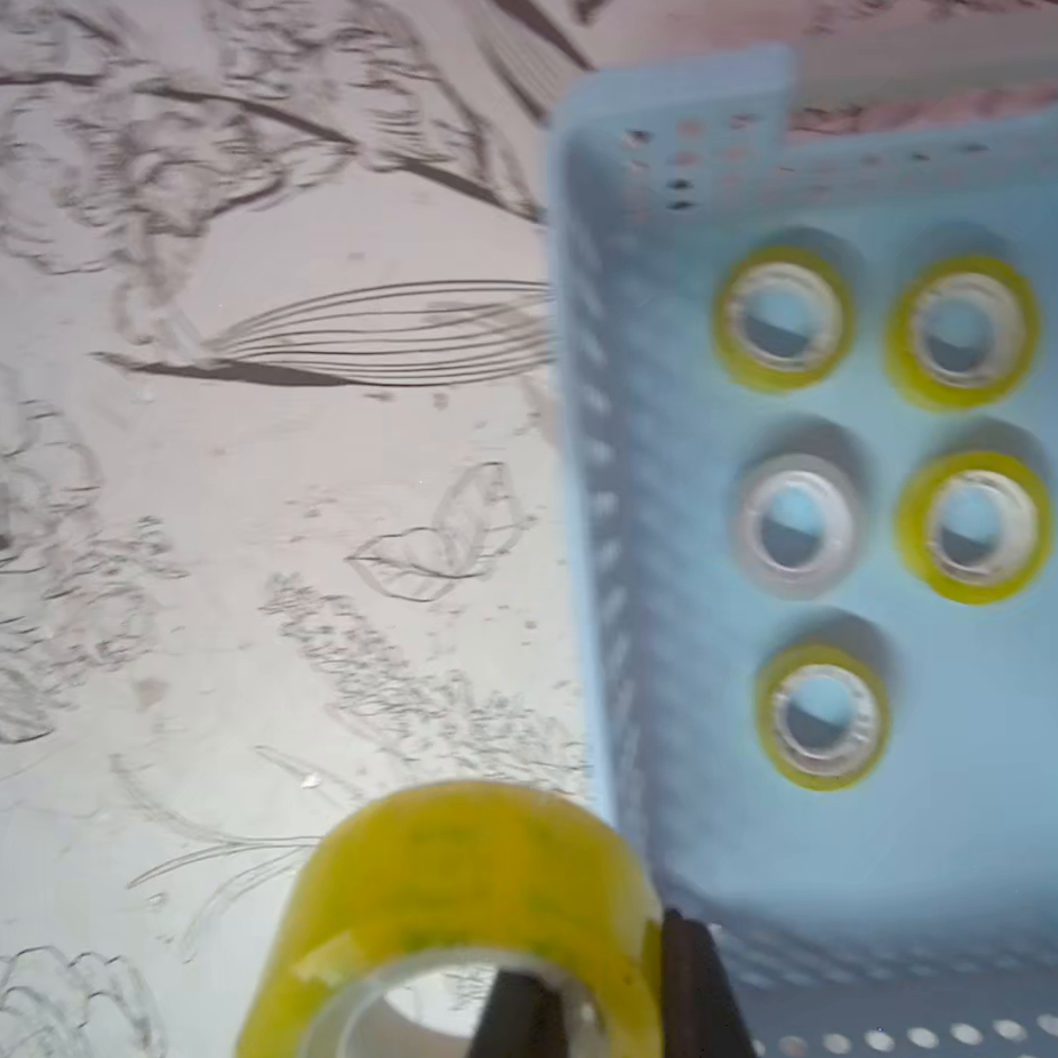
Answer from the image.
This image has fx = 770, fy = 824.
the roll located at (977, 502) aperture needed: 0.051 meters
